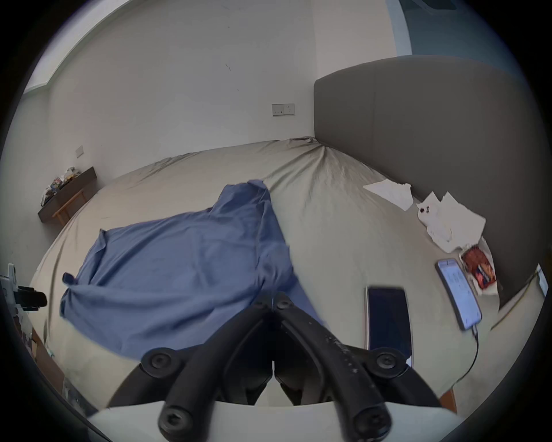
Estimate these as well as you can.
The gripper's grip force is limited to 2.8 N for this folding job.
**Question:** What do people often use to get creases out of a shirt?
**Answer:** An iron

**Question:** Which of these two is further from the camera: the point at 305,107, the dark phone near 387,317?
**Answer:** the point at 305,107

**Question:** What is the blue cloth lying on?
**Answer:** The blue cloth is lying on a bed with a beige sheet.

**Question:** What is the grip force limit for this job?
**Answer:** 2.8 N

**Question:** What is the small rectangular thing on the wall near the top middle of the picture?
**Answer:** A wall switch or socket plate

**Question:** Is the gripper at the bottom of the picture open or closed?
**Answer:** It looks closed

